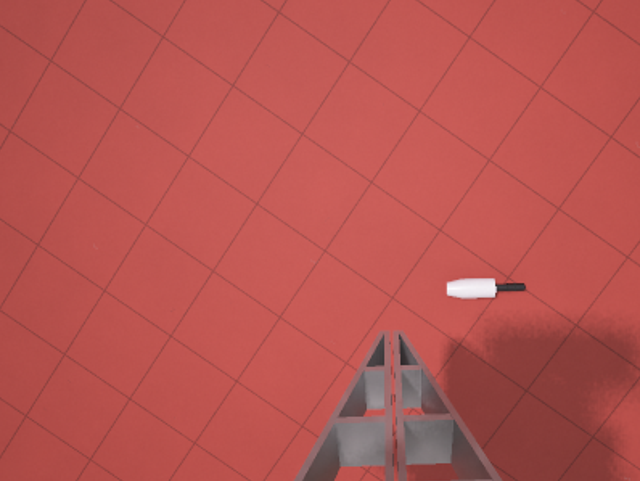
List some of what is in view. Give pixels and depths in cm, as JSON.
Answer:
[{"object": "plug", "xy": [480, 287], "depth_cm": 18.6}]

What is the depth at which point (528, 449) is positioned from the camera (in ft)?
0.629

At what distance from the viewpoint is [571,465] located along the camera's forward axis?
0.188 metres

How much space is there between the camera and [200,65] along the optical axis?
0.218 metres

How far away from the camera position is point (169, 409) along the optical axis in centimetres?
22.8

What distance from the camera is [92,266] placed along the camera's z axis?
0.764ft

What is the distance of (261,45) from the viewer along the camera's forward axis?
0.696 feet

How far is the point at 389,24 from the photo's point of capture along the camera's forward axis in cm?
20.0

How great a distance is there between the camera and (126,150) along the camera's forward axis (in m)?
0.227

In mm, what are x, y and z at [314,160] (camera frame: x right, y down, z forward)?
(-1, -37, 209)
